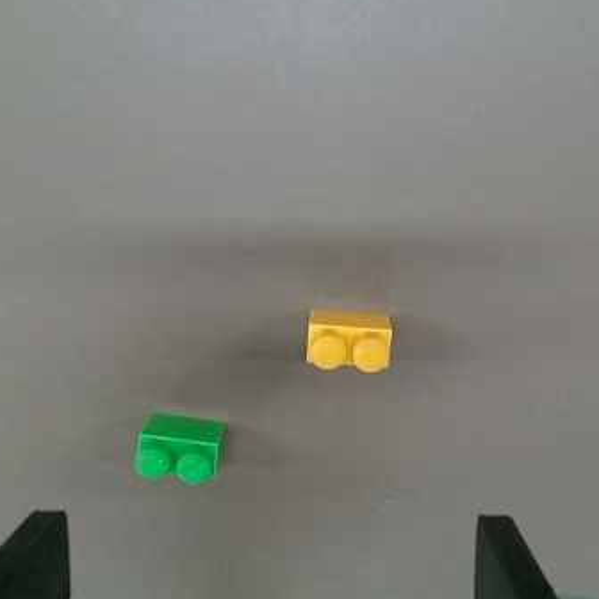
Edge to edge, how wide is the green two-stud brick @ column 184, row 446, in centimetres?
6.4 centimetres.

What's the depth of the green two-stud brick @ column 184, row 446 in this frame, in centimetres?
53.7 centimetres.

